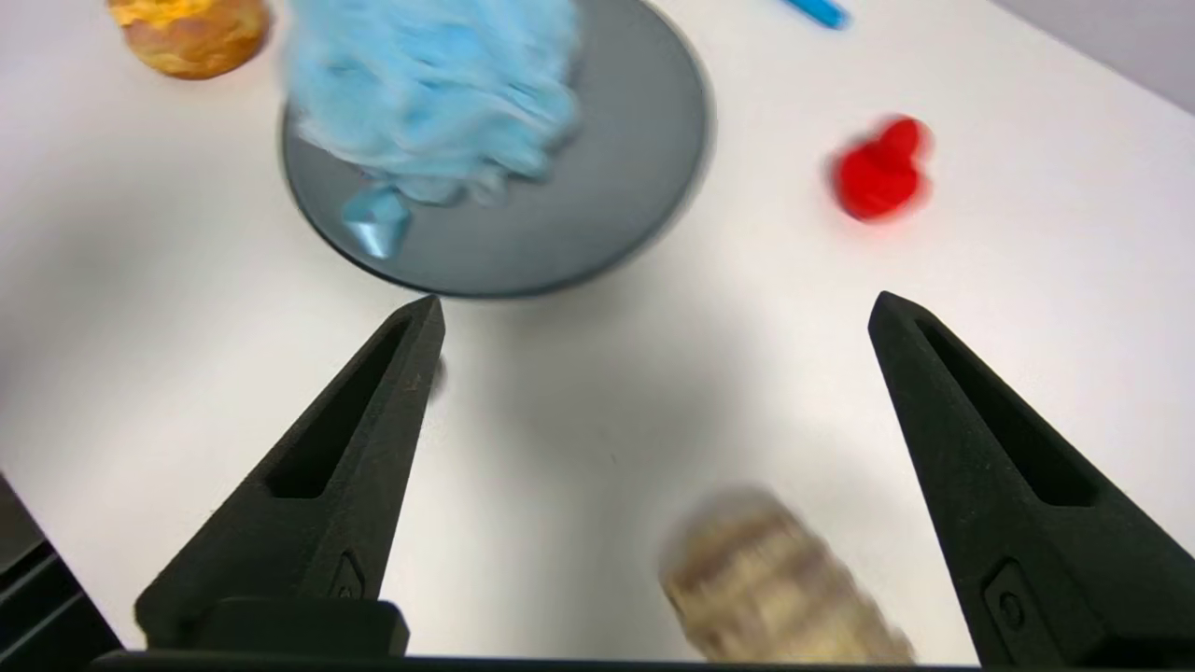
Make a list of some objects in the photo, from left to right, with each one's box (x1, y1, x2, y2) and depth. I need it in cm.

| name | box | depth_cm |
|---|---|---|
| gray plate | [282, 0, 709, 297] | 34.3 |
| light blue plastic bag | [285, 0, 579, 257] | 26.4 |
| brown woven object | [662, 498, 913, 665] | 22.4 |
| red plastic object | [833, 118, 929, 222] | 31.8 |

